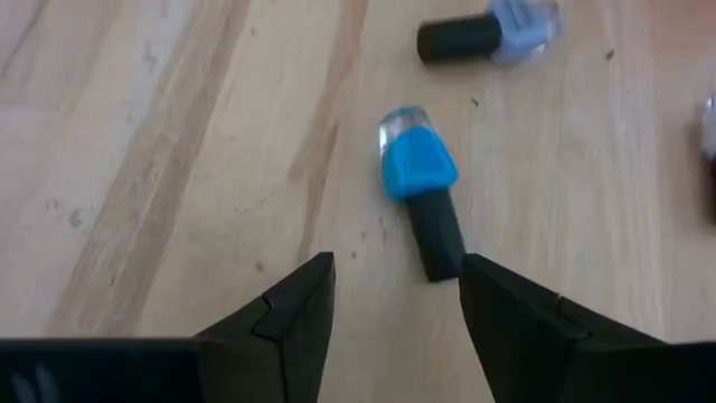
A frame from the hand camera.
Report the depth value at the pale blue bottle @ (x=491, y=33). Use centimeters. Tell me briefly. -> Maybe 14.6 centimeters.
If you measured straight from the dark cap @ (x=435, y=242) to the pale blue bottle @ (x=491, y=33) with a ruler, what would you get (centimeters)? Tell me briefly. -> Best guess: 9.0 centimeters.
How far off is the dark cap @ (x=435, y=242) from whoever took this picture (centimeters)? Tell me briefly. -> Depth: 12.3 centimeters.
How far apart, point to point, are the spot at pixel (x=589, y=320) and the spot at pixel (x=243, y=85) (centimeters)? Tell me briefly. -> ~13.3 centimeters
